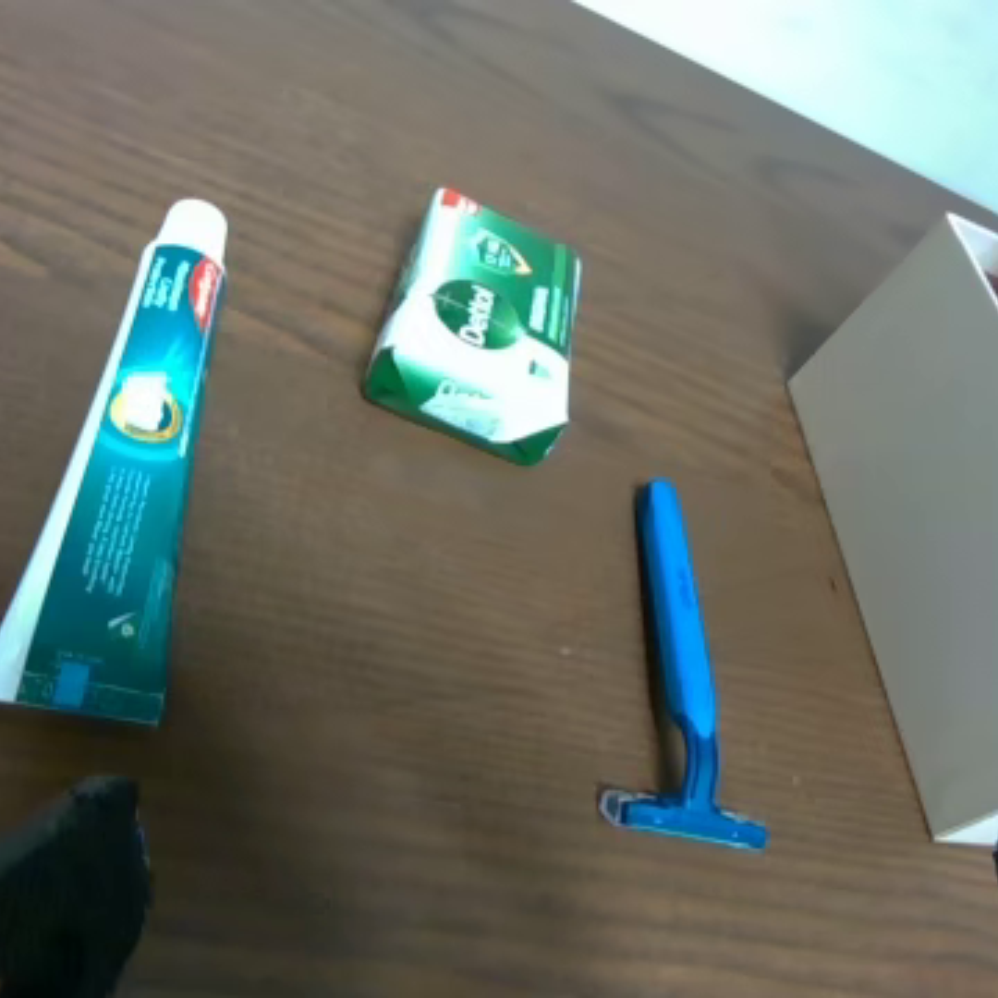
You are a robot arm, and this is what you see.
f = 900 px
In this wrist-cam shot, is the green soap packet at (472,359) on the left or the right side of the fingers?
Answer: Hmm, left.
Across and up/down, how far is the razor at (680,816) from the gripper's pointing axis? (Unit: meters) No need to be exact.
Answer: It's 0.03 m right and 0.09 m down in the gripper's frame.
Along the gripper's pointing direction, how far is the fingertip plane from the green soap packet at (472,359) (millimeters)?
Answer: About 176 mm.
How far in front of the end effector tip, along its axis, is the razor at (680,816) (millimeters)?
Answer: About 91 mm, forward only.
